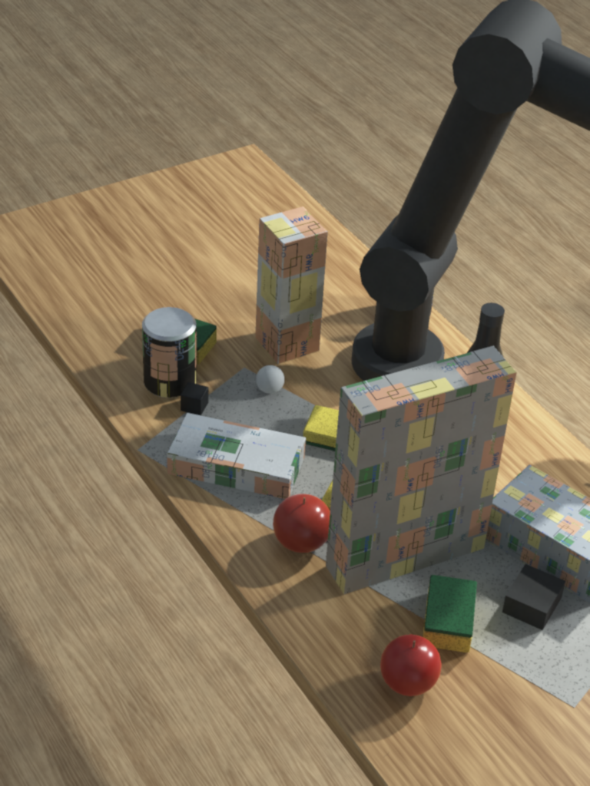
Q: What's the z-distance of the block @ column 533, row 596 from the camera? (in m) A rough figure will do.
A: About 1.7 m
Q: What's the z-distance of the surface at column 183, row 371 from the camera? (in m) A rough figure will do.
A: About 2.0 m
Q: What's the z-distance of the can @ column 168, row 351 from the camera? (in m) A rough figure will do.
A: About 2.0 m
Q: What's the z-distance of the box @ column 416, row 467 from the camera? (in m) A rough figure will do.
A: About 1.7 m
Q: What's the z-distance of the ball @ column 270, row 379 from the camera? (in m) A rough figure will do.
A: About 2.0 m
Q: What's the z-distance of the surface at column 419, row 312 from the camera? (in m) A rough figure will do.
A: About 2.0 m
